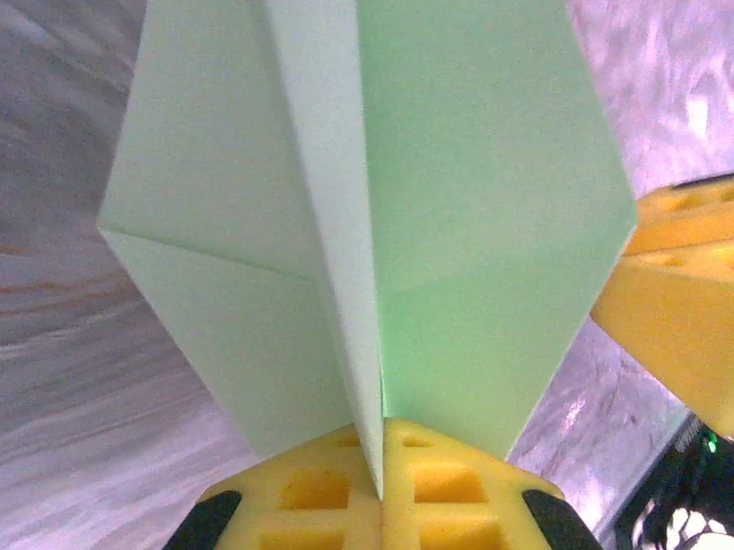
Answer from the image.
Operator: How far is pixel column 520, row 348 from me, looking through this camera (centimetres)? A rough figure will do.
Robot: 7 centimetres
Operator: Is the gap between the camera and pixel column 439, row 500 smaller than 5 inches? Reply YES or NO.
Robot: YES
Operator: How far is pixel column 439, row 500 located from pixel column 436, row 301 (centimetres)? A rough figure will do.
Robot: 3 centimetres
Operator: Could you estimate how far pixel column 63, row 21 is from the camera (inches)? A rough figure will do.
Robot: 3 inches
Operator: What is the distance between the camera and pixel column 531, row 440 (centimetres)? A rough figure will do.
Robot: 20 centimetres
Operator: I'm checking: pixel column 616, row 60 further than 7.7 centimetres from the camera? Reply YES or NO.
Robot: YES
